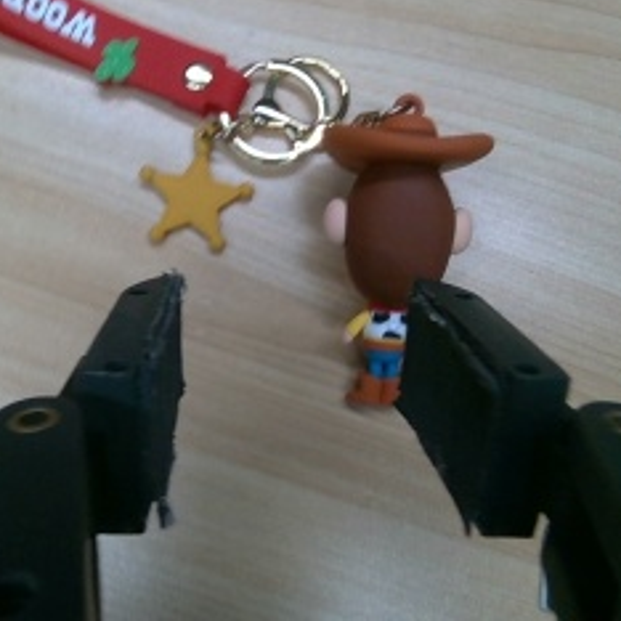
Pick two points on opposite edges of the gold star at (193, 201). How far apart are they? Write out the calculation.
Real span ≈ 2.5 cm
Edge pixels: (175, 173), (224, 249)
Span in the image = √((224 − 175)² + (249 − 173)²) = 90 px
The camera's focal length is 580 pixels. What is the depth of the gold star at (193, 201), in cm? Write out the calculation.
Depth = focal length × real span ÷ span in the image = 580 × 2.5 ÷ 90 = 16.1 cm
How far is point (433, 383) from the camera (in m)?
0.090
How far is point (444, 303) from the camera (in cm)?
9.1
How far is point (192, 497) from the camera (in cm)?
14.7
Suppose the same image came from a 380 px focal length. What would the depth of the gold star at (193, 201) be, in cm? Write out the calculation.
Depth = focal length × real span ÷ span in the image = 380 × 2.5 ÷ 90 = 10.6 cm
